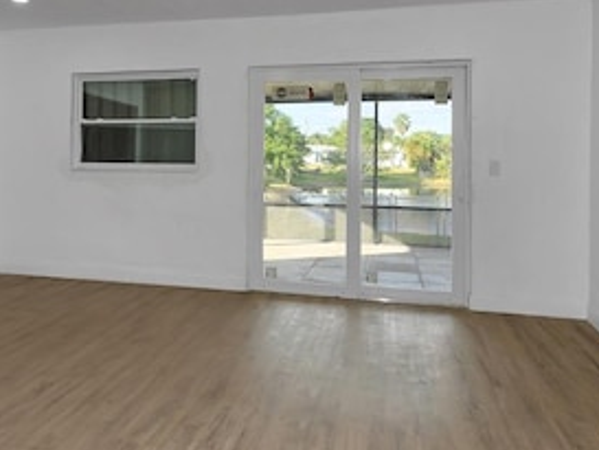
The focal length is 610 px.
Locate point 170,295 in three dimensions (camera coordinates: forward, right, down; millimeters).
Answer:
(5929, -1313, 691)

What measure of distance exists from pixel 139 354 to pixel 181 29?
3.53 meters

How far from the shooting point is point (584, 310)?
585 centimetres

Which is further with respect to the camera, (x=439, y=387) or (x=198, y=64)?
(x=198, y=64)

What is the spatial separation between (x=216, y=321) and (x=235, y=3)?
283 cm

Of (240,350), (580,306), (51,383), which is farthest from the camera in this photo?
(580,306)

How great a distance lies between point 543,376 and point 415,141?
2.48 m

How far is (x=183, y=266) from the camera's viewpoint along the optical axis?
633cm

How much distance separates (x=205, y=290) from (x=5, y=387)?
2.94 meters

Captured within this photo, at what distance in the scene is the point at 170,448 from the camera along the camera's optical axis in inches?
112

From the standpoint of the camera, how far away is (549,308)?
233 inches

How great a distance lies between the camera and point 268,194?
20.4 feet

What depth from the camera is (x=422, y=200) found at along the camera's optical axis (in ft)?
19.9

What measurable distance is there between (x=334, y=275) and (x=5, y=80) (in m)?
4.23

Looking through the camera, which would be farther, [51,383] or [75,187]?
[75,187]

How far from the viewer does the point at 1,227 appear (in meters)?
6.53

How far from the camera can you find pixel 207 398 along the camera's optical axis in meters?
3.49

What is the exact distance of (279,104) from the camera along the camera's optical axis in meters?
6.17

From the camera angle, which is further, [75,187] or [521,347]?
[75,187]

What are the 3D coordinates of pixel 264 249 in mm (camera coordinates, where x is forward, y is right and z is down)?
(6283, -408, 235)

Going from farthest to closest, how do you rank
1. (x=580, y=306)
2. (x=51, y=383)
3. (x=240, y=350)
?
(x=580, y=306), (x=240, y=350), (x=51, y=383)

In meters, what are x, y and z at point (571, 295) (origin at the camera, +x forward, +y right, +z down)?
(5.89, 2.24, 0.57)

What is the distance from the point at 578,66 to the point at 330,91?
208cm
